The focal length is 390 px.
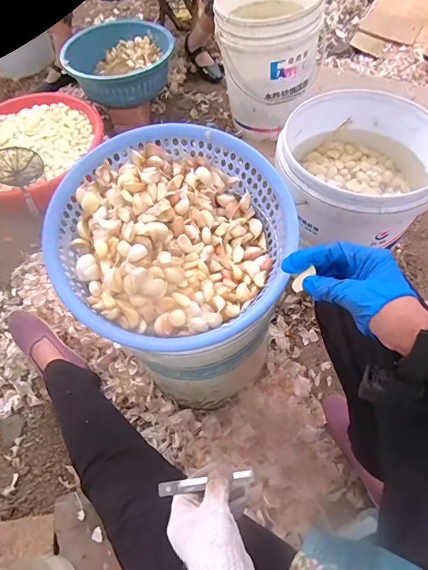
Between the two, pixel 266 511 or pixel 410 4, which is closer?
pixel 266 511

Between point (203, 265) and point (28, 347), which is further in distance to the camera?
point (28, 347)

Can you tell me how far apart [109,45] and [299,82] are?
697 millimetres

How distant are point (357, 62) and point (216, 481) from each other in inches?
62.40

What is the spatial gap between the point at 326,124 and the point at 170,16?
1243mm

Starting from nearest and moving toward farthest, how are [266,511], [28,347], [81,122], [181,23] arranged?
1. [266,511]
2. [28,347]
3. [81,122]
4. [181,23]

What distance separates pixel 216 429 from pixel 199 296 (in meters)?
0.345

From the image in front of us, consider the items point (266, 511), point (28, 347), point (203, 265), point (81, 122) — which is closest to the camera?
point (203, 265)

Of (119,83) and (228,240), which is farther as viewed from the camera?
(119,83)

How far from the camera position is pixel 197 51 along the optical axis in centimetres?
151.7

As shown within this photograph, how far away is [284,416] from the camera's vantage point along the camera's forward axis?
72.7cm

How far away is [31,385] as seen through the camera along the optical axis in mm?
868

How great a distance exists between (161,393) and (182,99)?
1.122 meters

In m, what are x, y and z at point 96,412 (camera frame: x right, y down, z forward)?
(-0.204, 0.222, 0.676)

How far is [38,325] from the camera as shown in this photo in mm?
858

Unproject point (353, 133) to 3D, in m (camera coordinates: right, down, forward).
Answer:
(0.306, -0.333, 0.851)

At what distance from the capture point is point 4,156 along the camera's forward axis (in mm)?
1108

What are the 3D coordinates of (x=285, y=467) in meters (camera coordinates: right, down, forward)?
(0.131, 0.332, 0.704)

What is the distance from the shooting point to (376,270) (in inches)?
14.13

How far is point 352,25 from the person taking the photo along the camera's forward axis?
1.552 meters

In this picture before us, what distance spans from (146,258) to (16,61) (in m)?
1.559

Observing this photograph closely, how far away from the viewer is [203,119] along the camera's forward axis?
1381mm

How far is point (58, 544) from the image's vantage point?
0.654 meters
